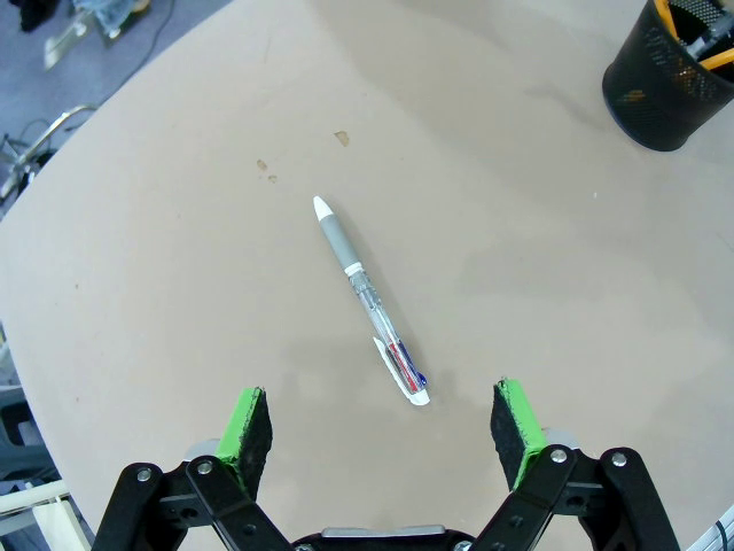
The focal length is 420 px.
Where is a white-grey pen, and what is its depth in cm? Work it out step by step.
Pixel: (365, 300)
Opposite edges: (313, 203), (424, 405)
Apparent size = sqrt((424 - 313)**2 + (405 - 203)**2) = 230 px
Physical size ~ 13.9 cm
Distance from the camera = focal length * physical size / apparent size = 420 * 13.9 / 230 = 25.4 cm
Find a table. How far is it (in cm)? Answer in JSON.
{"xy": [172, 229], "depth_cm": 27.5}
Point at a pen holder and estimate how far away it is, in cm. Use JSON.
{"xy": [669, 75], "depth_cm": 16.5}
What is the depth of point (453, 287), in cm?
24.3
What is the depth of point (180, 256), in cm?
27.1
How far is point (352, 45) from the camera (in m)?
0.27
